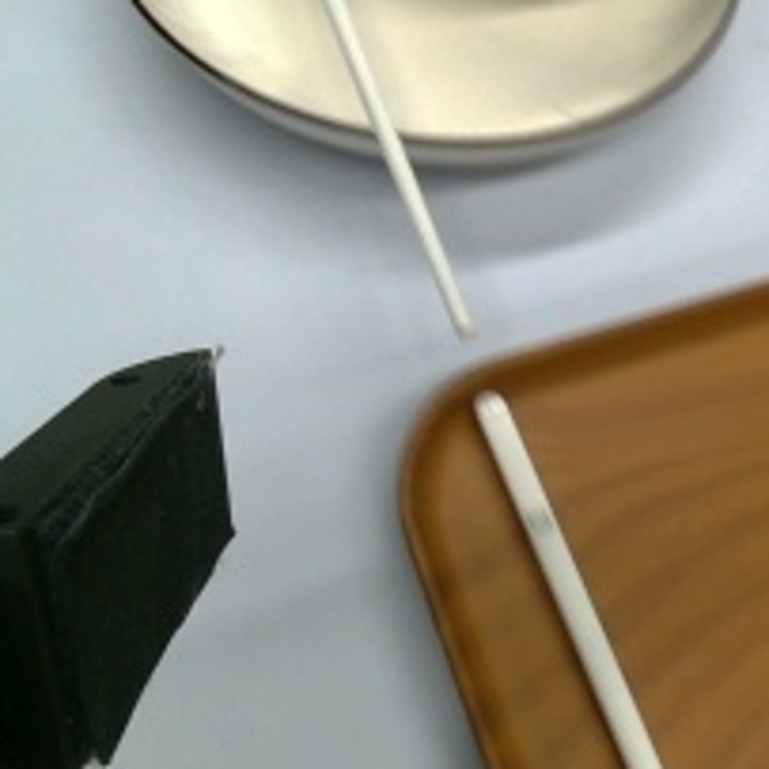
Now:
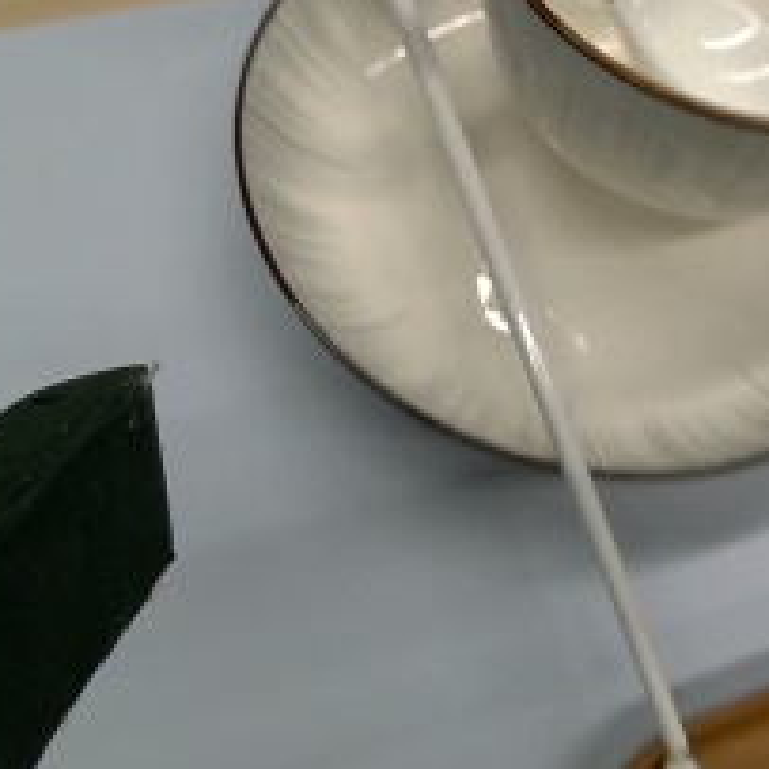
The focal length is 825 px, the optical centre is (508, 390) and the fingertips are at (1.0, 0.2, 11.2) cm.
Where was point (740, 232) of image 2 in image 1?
[566, 8]
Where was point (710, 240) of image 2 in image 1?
[538, 13]
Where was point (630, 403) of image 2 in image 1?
[459, 126]
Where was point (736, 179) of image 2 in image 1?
out of view
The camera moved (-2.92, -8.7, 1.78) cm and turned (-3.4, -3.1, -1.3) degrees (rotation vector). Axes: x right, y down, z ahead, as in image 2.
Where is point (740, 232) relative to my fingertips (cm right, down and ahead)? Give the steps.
Same point in image 1: (566, 8)
Lens distortion: small
Corrected for the turn = (566, 8) rotated by (3.4, 3.1, 1.3) degrees = (623, -54)
Disparity in y = -54 − 232 = -286 px
Pixels from centre = -54 − 390 = -444 px
Depth = (focal length × move down − pixels from centre × move ahead) / disparity = (825 × (-8.7) − (-444) × 1.78) / (-286) = (-7177.5 − (-790.32)) / (-286) = -6387.18 / (-286) = 22.3 cm
Right of the camera = (x − centre x) × depth / focal length = (740 − 508) × 22.3 / 825 = 6.3 cm
Down from the camera = (y − centre y) × depth / focal length = (232 − 390) × 22.3 / 825 = -4.3 cm
Offset = (right, down, depth) − fingertips = (6.3, -4.3, 22.3) − (1.0, 0.2, 11.2) = (5.3, -4.5, 11.1) cm
Between the fingers? no
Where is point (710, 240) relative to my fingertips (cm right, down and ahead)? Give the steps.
Same point in image 1: (538, 13)
Lens distortion: small
Corrected for the turn = (538, 13) rotated by (3.4, 3.1, 1.3) degrees = (594, -48)
Disparity in y = -48 − 240 = -288 px
Pixels from centre = -48 − 390 = -438 px
Depth = (focal length × move down − pixels from centre × move ahead) / disparity = (825 × (-8.7) − (-438) × 1.78) / (-288) = (-7177.5 − (-779.64)) / (-288) = -6397.86 / (-288) = 22.2 cm
Right of the camera = (x − centre x) × depth / focal length = (710 − 508) × 22.2 / 825 = 5.4 cm
Down from the camera = (y − centre y) × depth / focal length = (240 − 390) × 22.2 / 825 = -4.0 cm
Offset = (right, down, depth) − fingertips = (5.4, -4.0, 22.2) − (1.0, 0.2, 11.2) = (4.4, -4.2, 11.0) cm
Between the fingers? no
